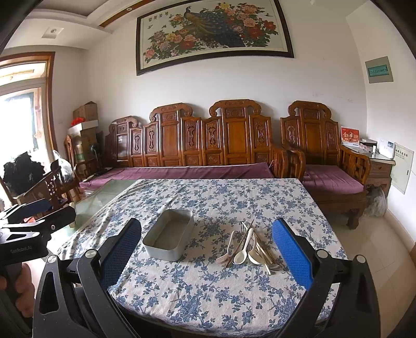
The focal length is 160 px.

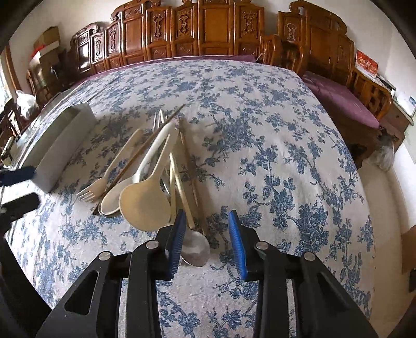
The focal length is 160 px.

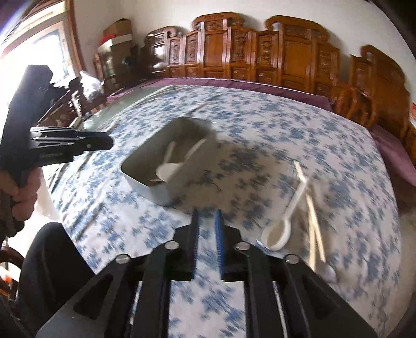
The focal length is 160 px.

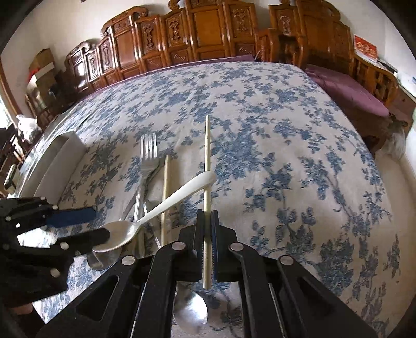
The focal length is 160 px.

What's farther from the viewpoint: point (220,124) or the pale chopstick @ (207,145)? point (220,124)
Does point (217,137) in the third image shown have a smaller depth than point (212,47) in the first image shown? Yes.
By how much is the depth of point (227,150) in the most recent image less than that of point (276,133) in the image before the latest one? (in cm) 19
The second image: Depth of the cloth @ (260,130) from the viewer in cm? 24
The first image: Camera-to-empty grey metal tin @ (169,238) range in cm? 52
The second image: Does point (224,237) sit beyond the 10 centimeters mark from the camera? Yes.
